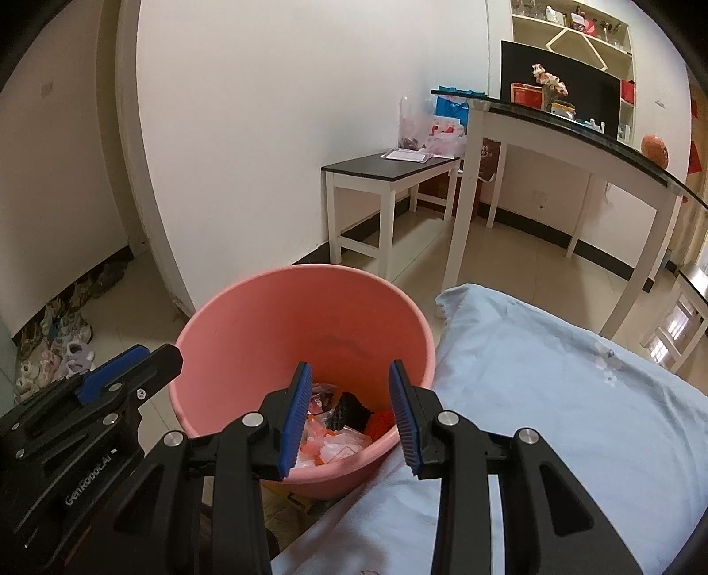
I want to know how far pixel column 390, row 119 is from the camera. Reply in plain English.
Roughly 122.2 centimeters.
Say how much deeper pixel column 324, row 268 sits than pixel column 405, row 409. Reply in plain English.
Pixel column 324, row 268 sits 21.1 centimeters further back.
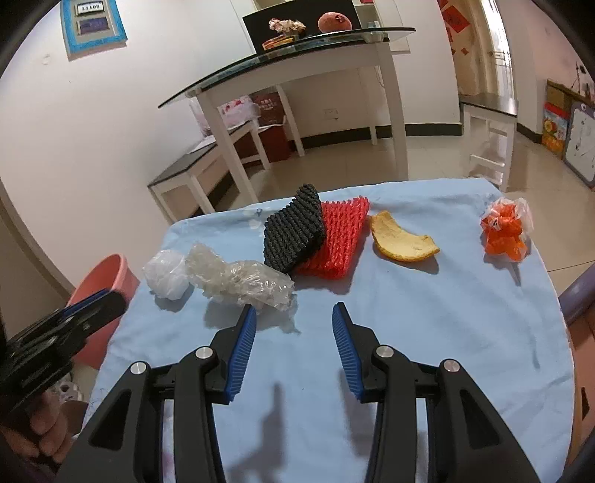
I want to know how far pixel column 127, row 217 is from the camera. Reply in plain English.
Roughly 89.4 centimeters.
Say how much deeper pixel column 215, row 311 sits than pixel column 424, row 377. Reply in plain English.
Pixel column 215, row 311 sits 15.5 centimeters further back.
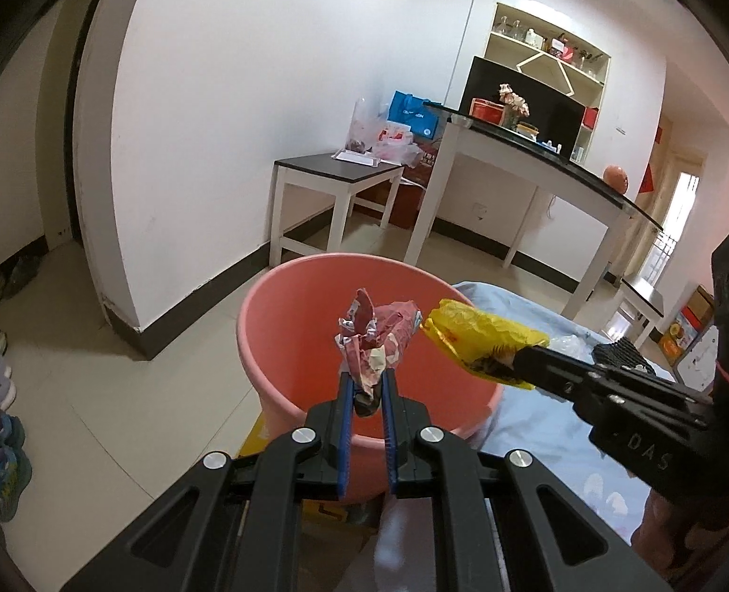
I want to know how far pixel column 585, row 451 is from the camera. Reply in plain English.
Roughly 19.7 centimeters.
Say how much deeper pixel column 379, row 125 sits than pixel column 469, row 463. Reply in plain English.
Pixel column 379, row 125 sits 154.7 centimeters further back.
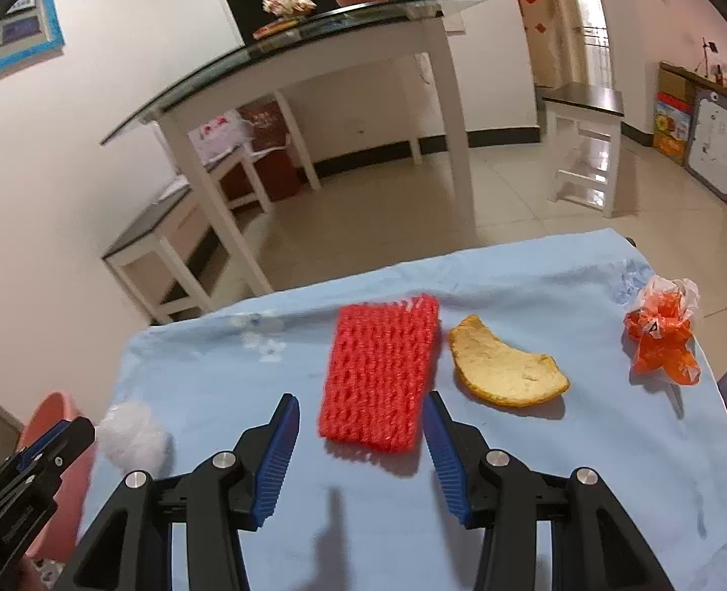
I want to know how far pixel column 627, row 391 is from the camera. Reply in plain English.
Roughly 13.0 centimeters.
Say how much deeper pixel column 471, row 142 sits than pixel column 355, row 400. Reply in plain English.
Pixel column 471, row 142 sits 150.7 centimeters further back.
